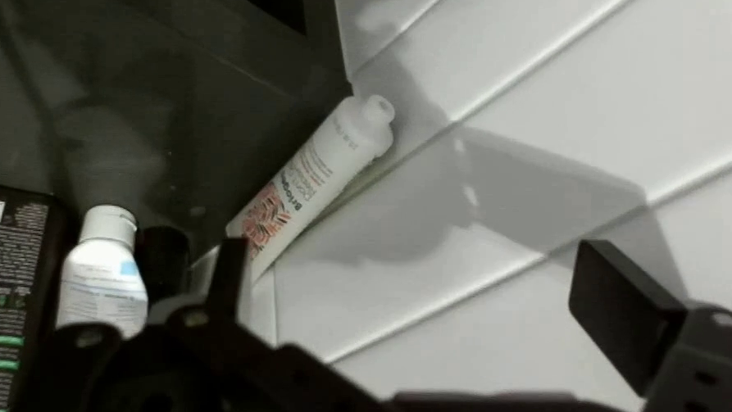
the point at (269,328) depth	298 mm
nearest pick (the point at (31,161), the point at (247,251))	the point at (247,251)
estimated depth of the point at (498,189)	228 mm
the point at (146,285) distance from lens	313 mm
